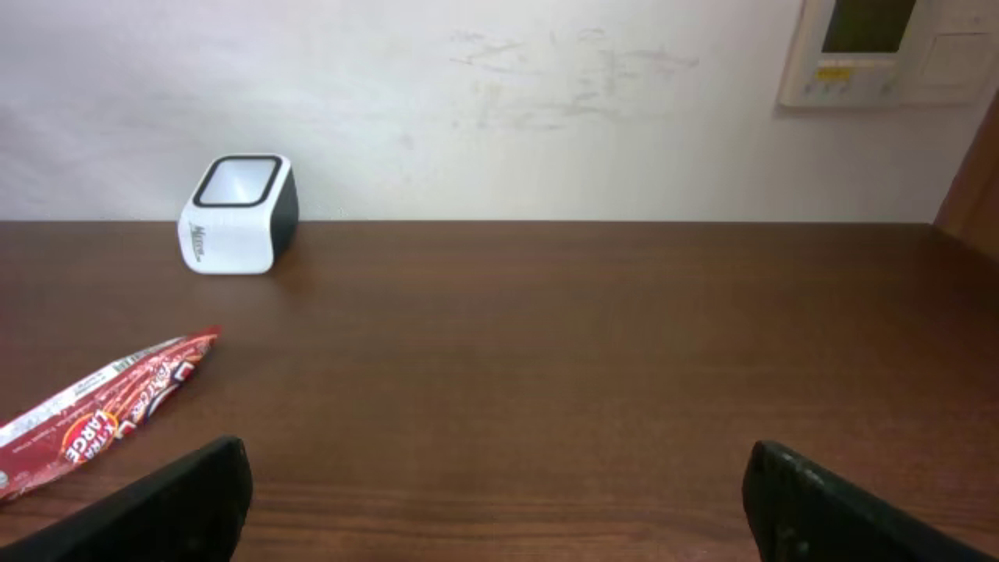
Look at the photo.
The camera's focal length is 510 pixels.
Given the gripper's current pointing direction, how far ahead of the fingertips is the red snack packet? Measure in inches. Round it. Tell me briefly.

7 inches along the approach axis.

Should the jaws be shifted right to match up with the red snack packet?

no

